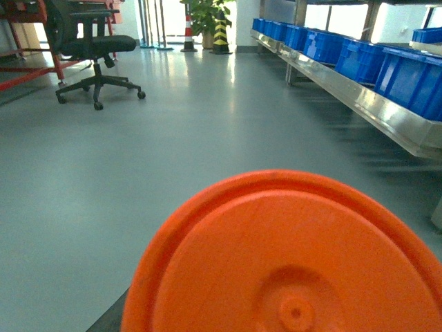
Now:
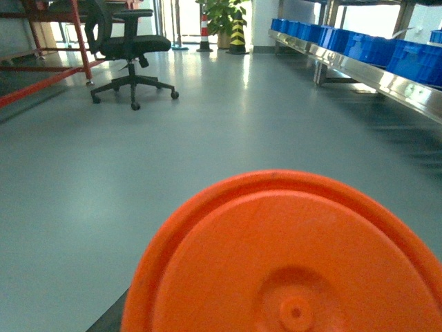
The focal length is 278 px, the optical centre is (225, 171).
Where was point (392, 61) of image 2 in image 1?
[340, 59]
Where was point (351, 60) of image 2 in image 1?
[308, 59]
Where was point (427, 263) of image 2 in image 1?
on the gripper
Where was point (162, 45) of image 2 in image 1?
[125, 46]
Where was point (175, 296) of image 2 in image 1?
moved
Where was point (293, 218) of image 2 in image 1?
moved
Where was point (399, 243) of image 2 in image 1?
on the gripper
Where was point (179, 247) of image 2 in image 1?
moved
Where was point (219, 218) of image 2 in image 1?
moved
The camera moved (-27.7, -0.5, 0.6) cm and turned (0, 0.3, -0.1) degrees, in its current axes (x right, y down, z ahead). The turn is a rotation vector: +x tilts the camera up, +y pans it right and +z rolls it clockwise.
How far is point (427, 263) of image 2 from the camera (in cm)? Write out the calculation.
Match in image 1: it moves with the camera, so can't triangulate
Depth ≈ 7.7 cm
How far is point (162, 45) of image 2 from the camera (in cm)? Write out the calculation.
Match in image 1: (125, 46)
Lens distortion: small
Without the rotation = (125, 46) rotated by (0, -0.3, 0.1) degrees = (124, 46)
Shift in x = 124 - 162 = -38 px
Pixels from centre = 124 - 225 = -101 px
Depth = (focal length · move right - pixels from centre · move ahead) / shift = (278 · (-27.7) - (-101) · 0.6) / (-38) = (-7700.6 - (-60.6)) / (-38) = -7640 / (-38) = 201.1 cm
